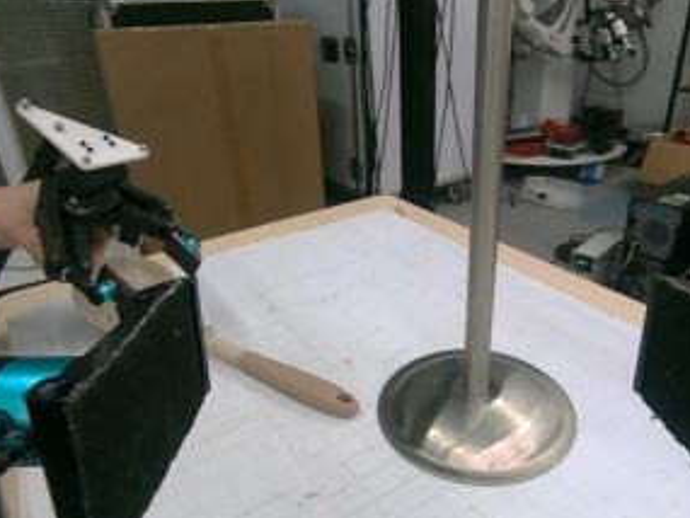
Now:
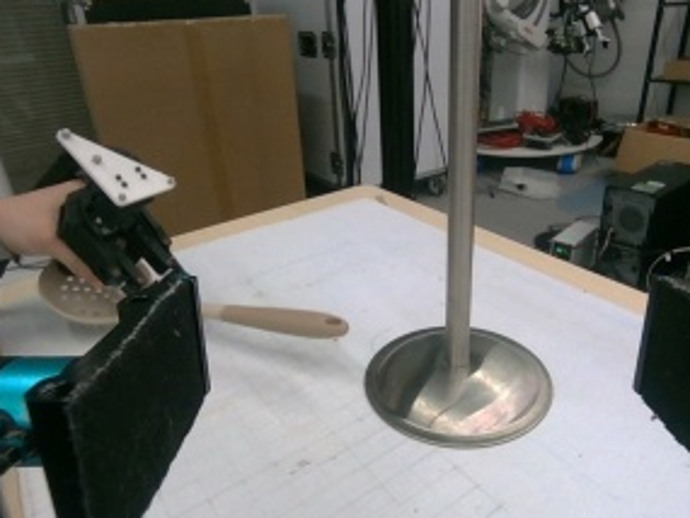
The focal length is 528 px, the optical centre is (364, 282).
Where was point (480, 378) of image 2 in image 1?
[500, 408]
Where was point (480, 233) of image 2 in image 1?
[502, 247]
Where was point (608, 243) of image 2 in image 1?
[632, 256]
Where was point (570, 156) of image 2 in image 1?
[593, 165]
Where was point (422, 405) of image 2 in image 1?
[437, 435]
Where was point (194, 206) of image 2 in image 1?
[213, 214]
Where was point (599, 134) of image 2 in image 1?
[623, 143]
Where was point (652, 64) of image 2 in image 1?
[680, 73]
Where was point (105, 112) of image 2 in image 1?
[127, 115]
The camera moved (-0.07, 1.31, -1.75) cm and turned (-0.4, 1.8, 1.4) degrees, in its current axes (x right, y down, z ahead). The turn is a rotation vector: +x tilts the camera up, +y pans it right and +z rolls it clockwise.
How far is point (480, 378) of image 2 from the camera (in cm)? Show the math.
Match in image 1: (500, 408)
Lens distortion: small
Without the rotation = (500, 408) rotated by (0.4, -1.8, -1.4) degrees = (485, 400)
Parallax in y = 400 − 378 = 22 px
Pixels from centre = 400 − 282 = 118 px
Depth = (focal length × move down − pixels from centre × move ahead) ÷ parallax = (528 × 1.31 − 118 × (-1.75)) ÷ 22 = (691.68 − (-206.5)) ÷ 22 = 898.18 ÷ 22 = 40.8 cm
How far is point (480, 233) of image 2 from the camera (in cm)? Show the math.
Match in image 1: (502, 247)
Lens distortion: small
Without the rotation = (502, 247) rotated by (0.4, -1.8, -1.4) degrees = (484, 240)
Parallax in y = 240 − 233 = 7 px, too small to triangulate
Depth by eye ≈ 68.2 cm
